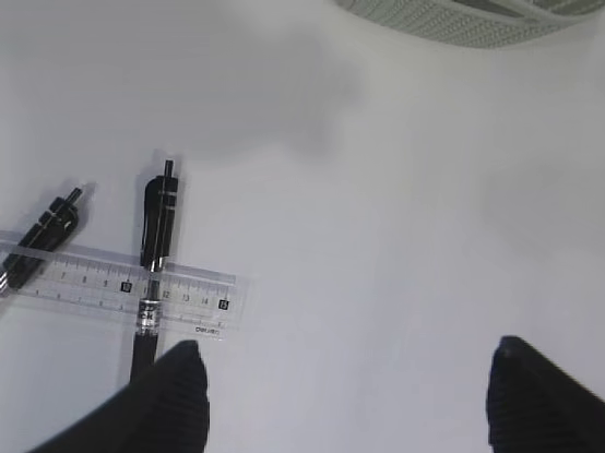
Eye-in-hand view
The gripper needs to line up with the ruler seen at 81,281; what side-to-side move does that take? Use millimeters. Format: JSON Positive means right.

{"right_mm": -134}

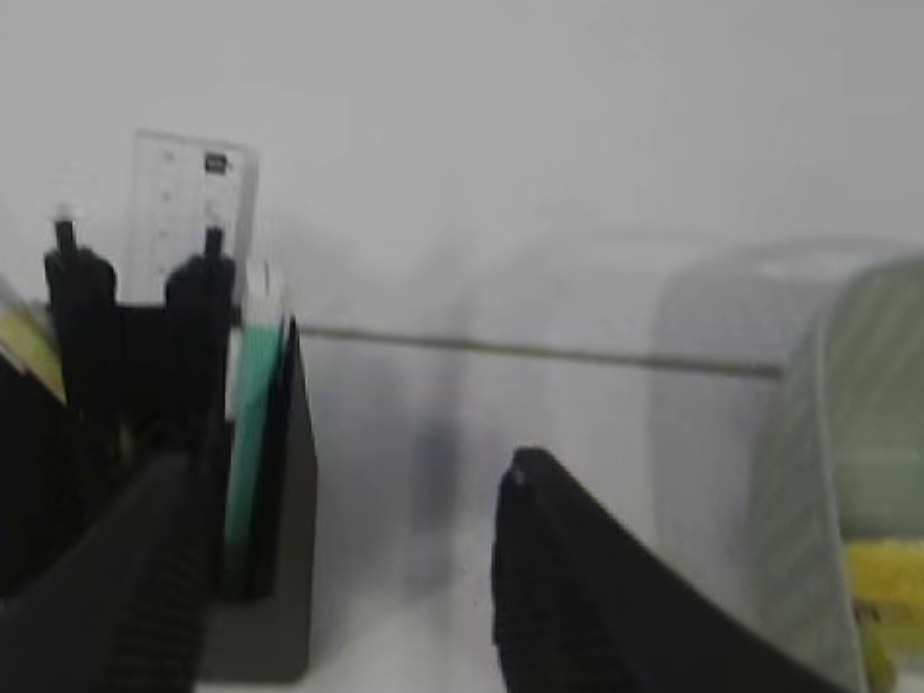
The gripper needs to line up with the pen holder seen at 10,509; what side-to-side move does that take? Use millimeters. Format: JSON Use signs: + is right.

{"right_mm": -78}

